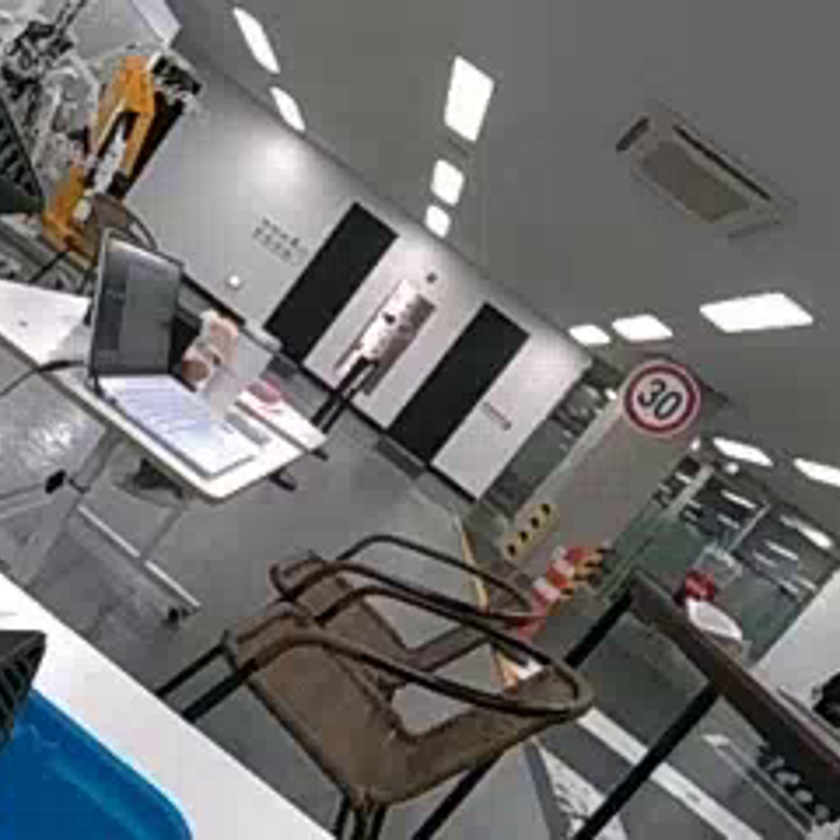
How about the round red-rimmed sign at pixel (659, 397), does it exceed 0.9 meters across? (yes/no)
No.

